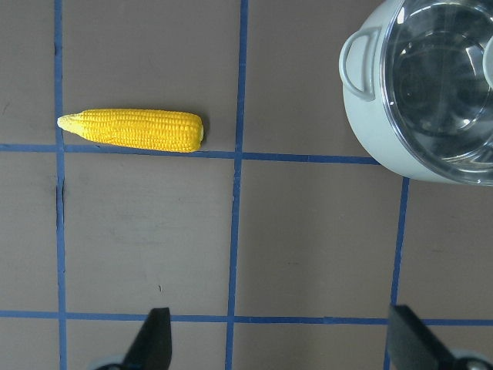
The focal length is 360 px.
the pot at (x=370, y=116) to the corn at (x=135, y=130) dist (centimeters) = 27.8
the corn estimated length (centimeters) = 18.7
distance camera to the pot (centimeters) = 39.2
